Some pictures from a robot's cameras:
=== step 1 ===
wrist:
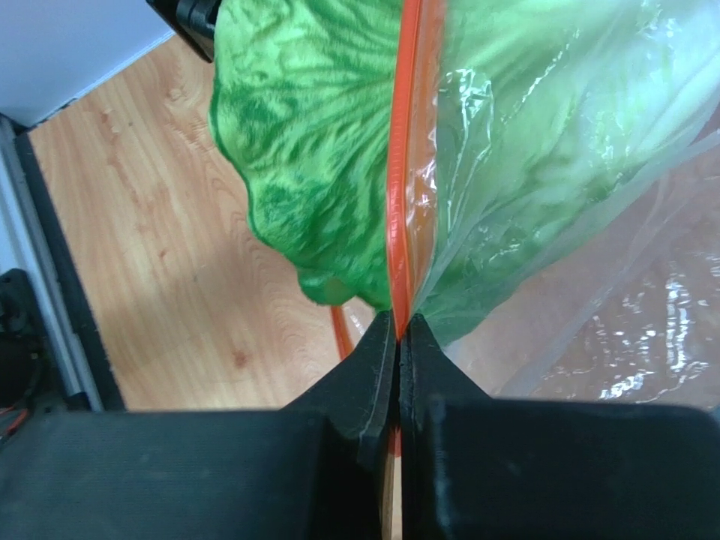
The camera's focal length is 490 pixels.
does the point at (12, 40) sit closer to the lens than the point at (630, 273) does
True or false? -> false
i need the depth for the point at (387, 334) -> 0.121 meters
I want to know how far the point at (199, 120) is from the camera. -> 0.492 meters
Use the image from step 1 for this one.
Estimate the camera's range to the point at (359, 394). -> 0.084 meters
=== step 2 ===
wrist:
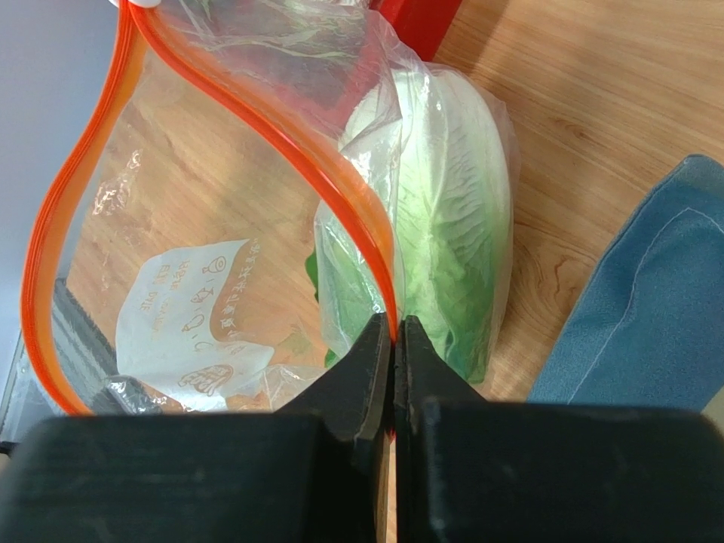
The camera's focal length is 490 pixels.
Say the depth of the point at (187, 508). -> 0.031 meters
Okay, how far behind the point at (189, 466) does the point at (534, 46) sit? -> 0.263 meters
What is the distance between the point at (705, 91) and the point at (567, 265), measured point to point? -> 0.117 meters
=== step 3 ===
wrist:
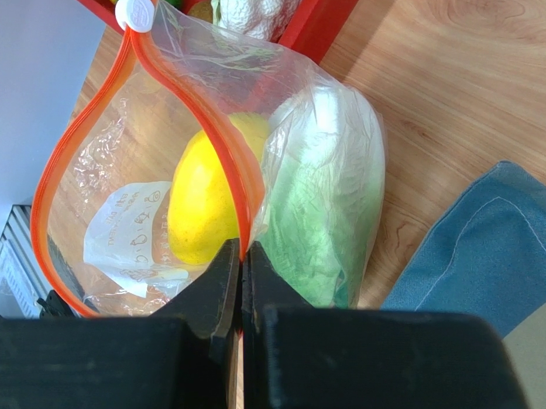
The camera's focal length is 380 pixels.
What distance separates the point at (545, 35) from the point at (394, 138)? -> 0.120 meters
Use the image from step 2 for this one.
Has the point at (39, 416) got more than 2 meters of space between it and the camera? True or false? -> false
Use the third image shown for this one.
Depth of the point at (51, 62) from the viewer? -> 0.560 meters
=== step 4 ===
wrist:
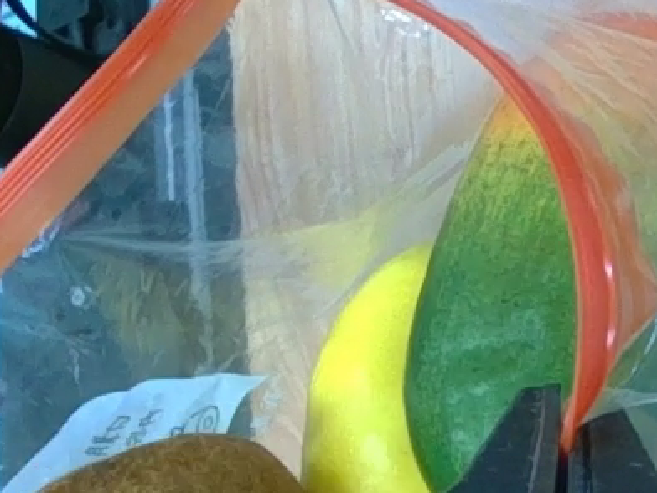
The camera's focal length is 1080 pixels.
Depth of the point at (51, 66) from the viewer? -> 0.516 meters
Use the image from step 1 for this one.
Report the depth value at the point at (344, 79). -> 0.149 meters
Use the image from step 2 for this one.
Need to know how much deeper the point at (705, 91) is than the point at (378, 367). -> 0.145 meters
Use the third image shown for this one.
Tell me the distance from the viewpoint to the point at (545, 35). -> 0.281 meters
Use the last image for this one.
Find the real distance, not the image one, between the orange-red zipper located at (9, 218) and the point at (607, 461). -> 0.120 meters
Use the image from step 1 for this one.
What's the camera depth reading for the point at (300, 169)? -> 0.148 meters
